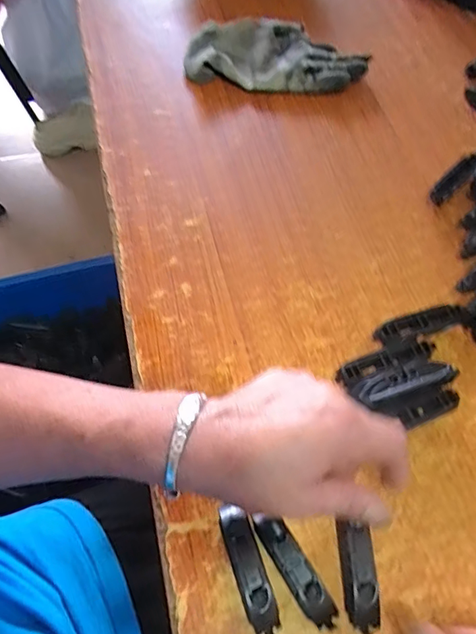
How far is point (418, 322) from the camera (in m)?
0.38
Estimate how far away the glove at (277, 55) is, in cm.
55.8
